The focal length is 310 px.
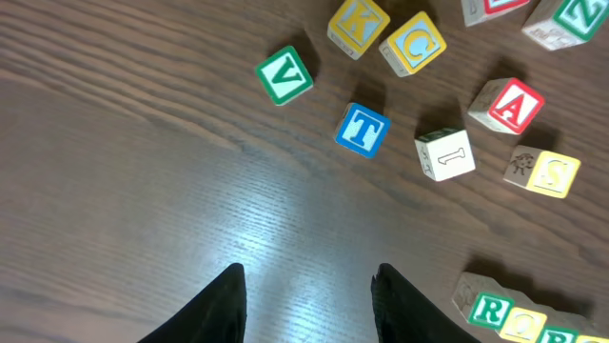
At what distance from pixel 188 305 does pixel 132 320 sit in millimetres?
284

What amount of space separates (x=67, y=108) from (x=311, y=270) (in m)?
0.243

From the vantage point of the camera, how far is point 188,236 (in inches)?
10.59

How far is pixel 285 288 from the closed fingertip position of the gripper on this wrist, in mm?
197

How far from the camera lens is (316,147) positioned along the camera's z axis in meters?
0.249

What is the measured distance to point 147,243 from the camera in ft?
0.890

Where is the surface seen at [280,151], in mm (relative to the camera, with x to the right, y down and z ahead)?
(-22, -16, 251)

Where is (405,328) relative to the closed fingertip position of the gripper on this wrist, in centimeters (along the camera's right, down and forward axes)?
(2.3, 0.1, -2.8)

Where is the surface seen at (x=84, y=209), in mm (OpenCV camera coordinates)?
(-193, 32, 265)

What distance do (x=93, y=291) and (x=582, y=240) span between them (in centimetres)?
43.6

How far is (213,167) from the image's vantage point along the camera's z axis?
25.5 cm

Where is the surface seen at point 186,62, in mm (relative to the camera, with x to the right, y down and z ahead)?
(-92, -84, 237)

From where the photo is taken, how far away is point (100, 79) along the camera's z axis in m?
0.241

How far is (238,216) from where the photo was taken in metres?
0.264

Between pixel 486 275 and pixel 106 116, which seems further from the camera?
pixel 486 275

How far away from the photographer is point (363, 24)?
0.659ft

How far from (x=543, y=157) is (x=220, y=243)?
0.851 feet

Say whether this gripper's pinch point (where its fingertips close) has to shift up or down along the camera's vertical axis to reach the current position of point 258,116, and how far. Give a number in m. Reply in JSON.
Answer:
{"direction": "up", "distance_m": 0.077}

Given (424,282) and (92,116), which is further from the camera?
(424,282)

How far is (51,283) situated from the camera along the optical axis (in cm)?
28.2

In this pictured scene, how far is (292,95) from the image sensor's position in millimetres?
212

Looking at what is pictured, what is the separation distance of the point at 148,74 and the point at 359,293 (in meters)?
0.255

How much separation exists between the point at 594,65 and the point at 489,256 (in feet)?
0.552

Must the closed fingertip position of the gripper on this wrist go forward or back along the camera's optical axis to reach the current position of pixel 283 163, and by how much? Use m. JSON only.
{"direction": "forward", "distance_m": 0.158}
